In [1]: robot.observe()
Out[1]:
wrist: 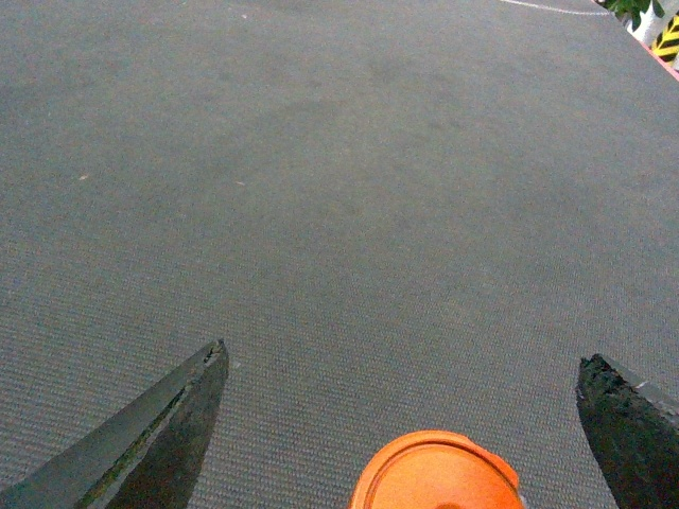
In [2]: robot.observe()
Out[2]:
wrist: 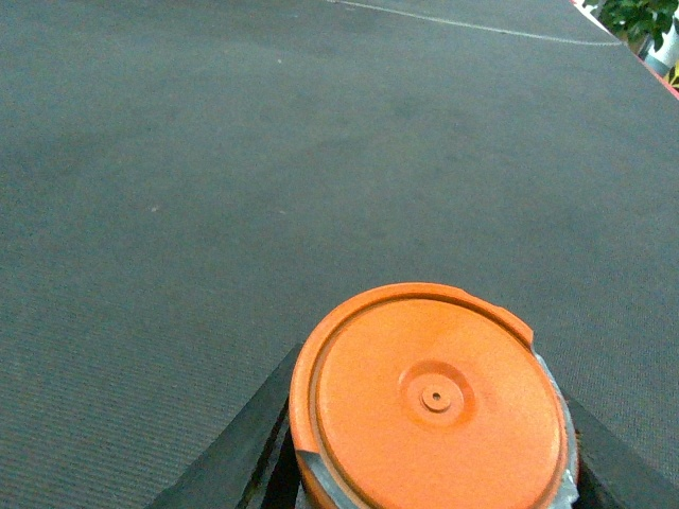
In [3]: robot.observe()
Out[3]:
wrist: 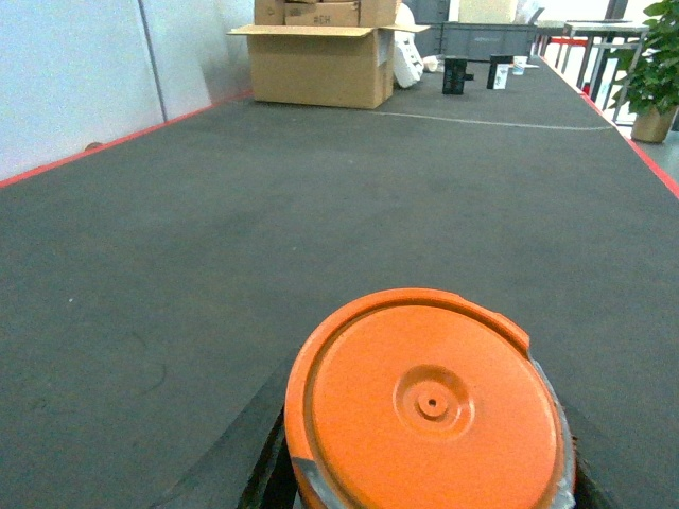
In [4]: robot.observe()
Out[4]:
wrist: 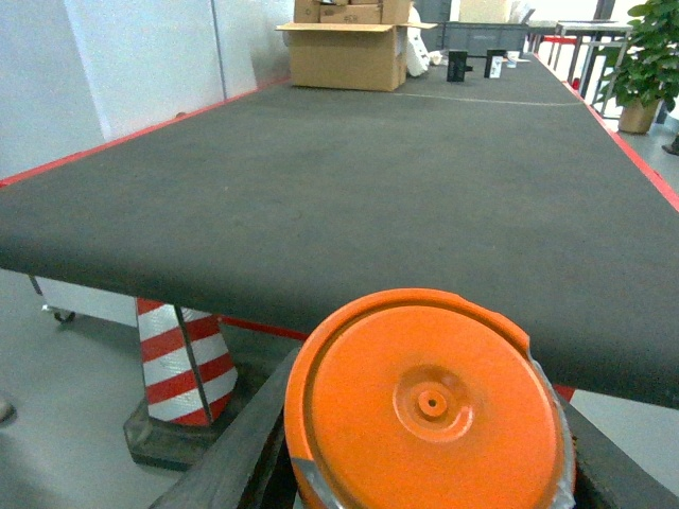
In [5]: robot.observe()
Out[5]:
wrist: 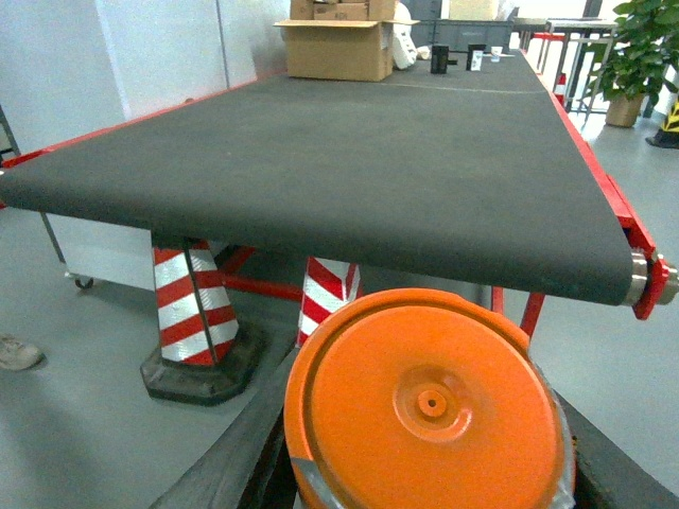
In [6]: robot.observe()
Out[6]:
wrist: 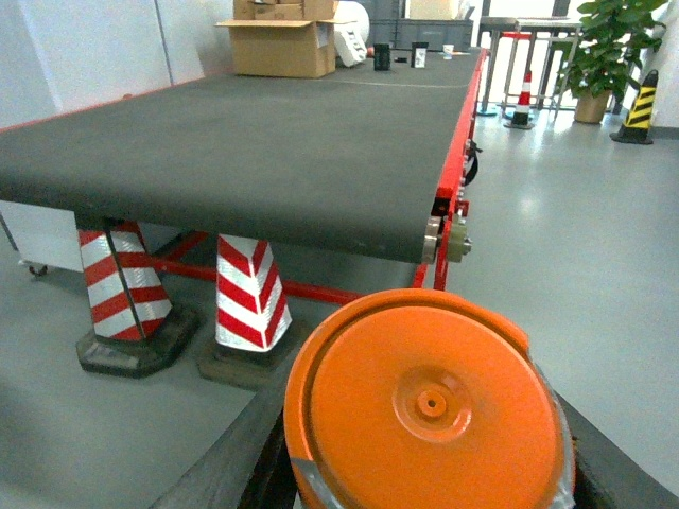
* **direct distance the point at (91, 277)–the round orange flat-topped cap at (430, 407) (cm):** 154.7
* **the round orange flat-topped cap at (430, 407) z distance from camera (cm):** 6.5
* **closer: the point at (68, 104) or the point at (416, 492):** point at (416, 492)
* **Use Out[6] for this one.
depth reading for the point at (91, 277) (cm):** 136.5
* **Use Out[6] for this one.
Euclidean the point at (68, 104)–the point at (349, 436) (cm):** 178.8
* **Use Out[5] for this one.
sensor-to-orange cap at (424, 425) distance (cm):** 6.4
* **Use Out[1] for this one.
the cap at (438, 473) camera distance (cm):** 9.5
